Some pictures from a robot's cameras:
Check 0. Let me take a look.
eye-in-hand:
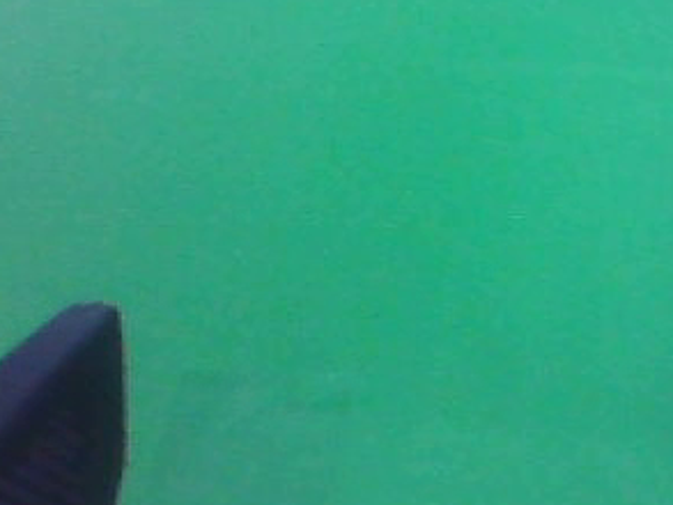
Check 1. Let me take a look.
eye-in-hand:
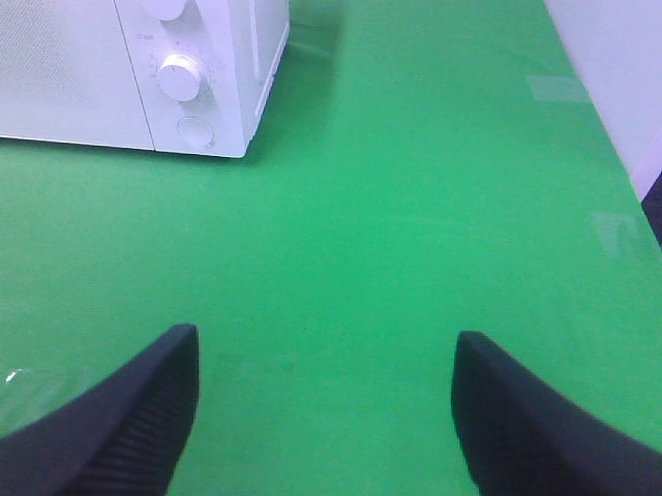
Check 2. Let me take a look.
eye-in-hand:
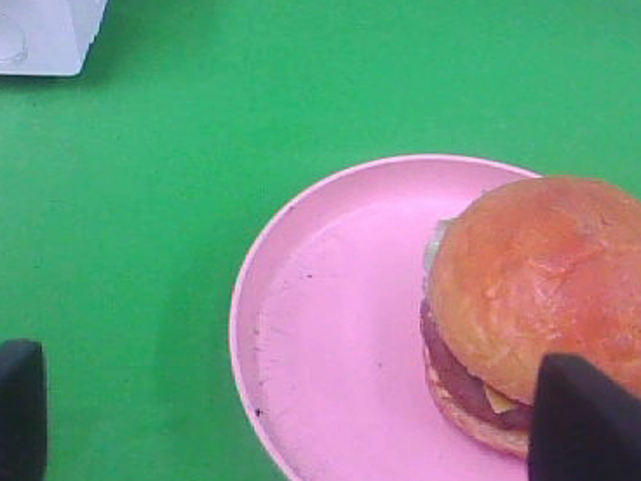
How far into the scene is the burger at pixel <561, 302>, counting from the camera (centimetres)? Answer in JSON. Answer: {"estimate_cm": 32.1}
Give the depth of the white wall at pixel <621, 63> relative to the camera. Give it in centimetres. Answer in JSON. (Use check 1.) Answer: {"estimate_cm": 58.8}
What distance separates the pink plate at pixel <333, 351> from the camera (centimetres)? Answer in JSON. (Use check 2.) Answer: {"estimate_cm": 41.1}
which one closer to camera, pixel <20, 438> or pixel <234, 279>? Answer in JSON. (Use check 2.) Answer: {"estimate": "pixel <20, 438>"}
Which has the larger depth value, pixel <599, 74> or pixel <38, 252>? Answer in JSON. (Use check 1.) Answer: {"estimate": "pixel <599, 74>"}
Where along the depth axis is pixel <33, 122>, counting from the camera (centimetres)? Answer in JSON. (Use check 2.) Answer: {"estimate_cm": 50.7}
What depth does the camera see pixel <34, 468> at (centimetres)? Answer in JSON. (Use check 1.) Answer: {"estimate_cm": 6.3}
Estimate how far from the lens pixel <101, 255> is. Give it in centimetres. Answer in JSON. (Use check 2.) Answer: {"estimate_cm": 44.6}
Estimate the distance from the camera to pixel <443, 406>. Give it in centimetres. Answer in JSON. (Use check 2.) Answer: {"estimate_cm": 38.3}
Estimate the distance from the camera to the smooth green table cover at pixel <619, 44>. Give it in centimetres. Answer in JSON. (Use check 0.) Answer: {"estimate_cm": 48.7}
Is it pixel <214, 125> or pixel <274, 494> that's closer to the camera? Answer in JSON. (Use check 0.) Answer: {"estimate": "pixel <274, 494>"}
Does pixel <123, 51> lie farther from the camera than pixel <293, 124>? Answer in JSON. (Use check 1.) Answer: {"estimate": false}
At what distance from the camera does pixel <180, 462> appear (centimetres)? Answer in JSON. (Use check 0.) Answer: {"estimate_cm": 38.7}
